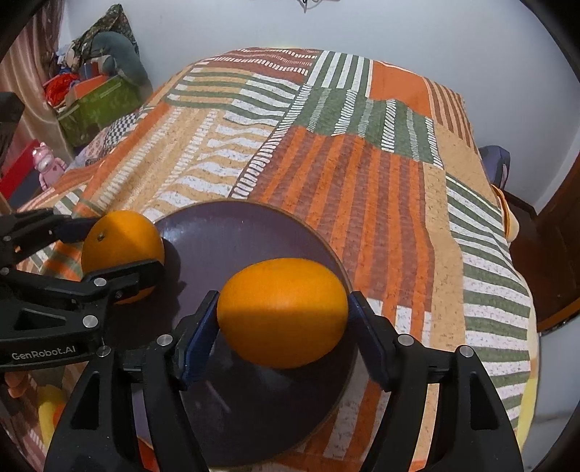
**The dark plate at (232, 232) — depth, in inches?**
Roughly 6.5 in.

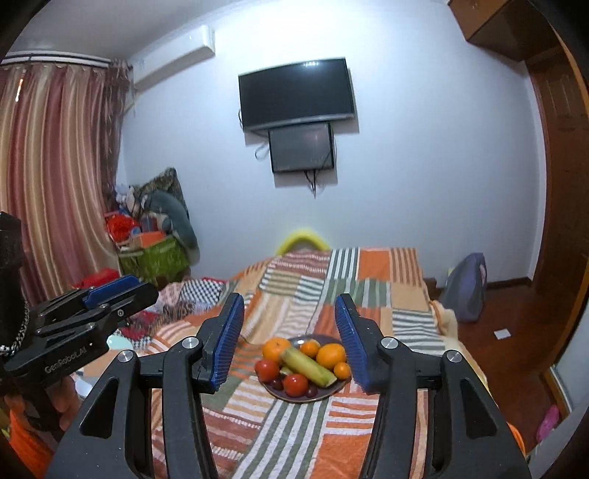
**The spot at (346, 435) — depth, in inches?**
Roughly 9.9 in.

